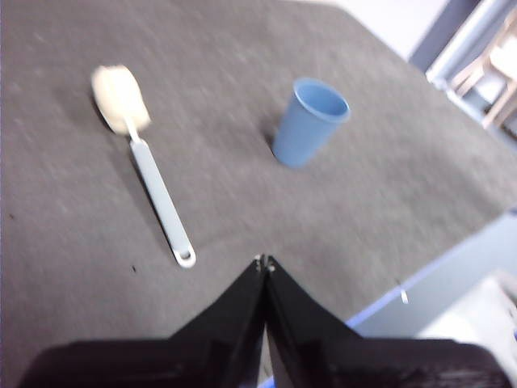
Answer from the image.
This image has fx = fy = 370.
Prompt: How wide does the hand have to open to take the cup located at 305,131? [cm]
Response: 6.5

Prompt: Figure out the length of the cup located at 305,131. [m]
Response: 0.122

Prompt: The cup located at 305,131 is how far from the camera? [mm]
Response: 473

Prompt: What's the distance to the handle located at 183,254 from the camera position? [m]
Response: 0.377

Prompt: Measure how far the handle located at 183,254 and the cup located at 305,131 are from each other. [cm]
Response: 22.0

